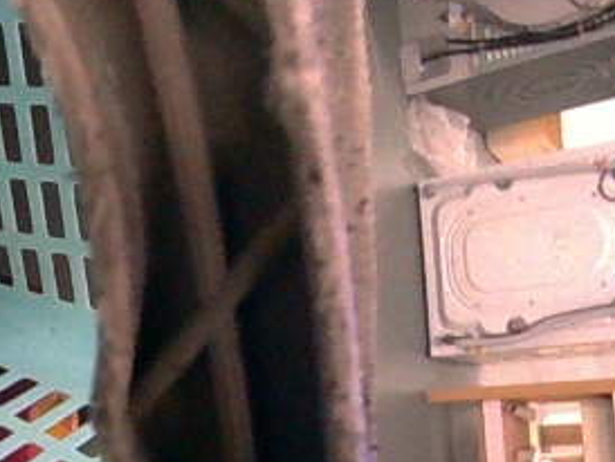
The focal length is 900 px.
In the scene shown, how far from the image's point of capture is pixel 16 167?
0.991ft

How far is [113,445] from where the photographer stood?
0.07 meters

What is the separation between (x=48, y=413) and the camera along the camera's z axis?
287mm

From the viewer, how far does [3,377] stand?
0.995ft
